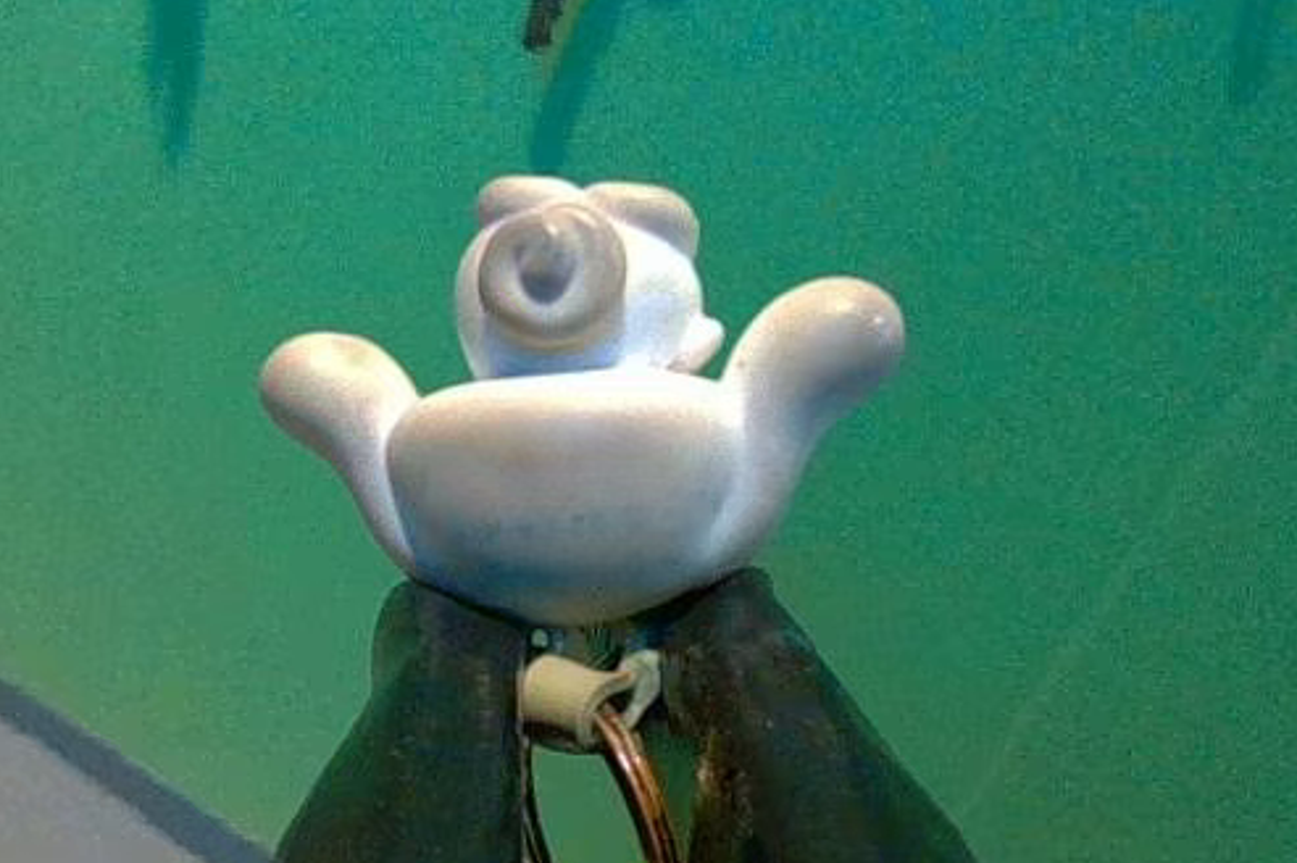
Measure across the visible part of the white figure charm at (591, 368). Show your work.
Actual size ≈ 3.3 cm
Endpoints: (479, 235), (750, 557)
Size in pixels = √((750 - 479)² + (557 - 235)²) = 421 px
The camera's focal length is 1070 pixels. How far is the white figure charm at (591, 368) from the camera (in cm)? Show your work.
Distance from the camera = focal length · actual size / size in pixels = 1070 · 3.3 / 421 = 8.4 cm
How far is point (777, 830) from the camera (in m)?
0.065
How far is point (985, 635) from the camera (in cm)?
17.3
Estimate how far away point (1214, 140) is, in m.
0.138
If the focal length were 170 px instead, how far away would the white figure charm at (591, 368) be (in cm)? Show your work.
Distance from the camera = focal length · actual size / size in pixels = 170 · 3.3 / 421 = 1.3 cm
